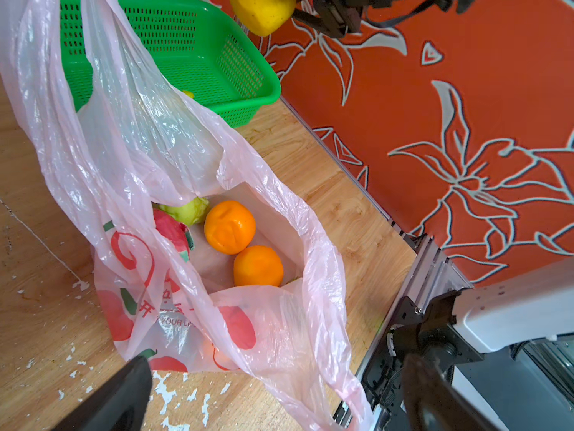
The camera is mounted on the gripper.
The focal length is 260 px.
Check whether the green fruit seen at (190, 214) lies right of the TCP. Write 1 for yes and 0 for no.
0
I need the distance from the fingertips to the yellow fruit seen at (257, 264). Use mm. No need to be exact. Answer in a sentence.
The Euclidean distance from the gripper fingertips to the yellow fruit seen at (257, 264) is 281 millimetres.
what's the forward distance to the green fruit seen at (190, 214) from the fingertips along the approach axis
Use mm. No need to be exact. Answer in a sentence.
The gripper's remaining advance to be level with the green fruit seen at (190, 214) is 278 millimetres.
Say the move that gets the fingers lined up with the plastic bag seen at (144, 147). Use mm. No need to be exact. Answer in a sentence.
The sideways and vertical offset from the gripper's axis to the plastic bag is 129 millimetres left and 34 millimetres up.
